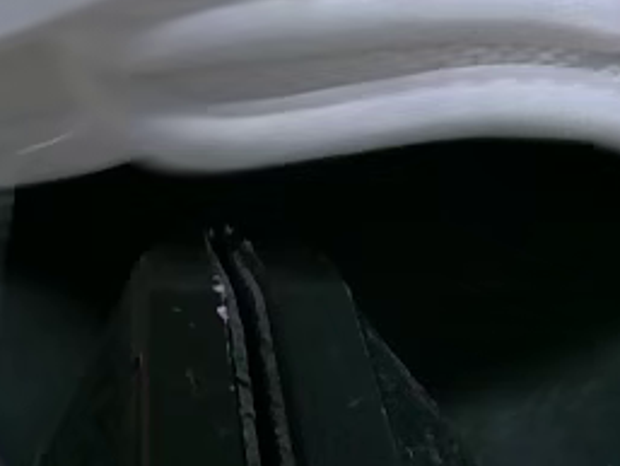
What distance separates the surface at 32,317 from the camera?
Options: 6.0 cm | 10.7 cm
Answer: 10.7 cm
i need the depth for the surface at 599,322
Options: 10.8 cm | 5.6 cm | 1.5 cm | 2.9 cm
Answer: 10.8 cm
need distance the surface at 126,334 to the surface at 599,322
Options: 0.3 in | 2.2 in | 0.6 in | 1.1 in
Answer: 2.2 in
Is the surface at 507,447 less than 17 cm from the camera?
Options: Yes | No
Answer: Yes
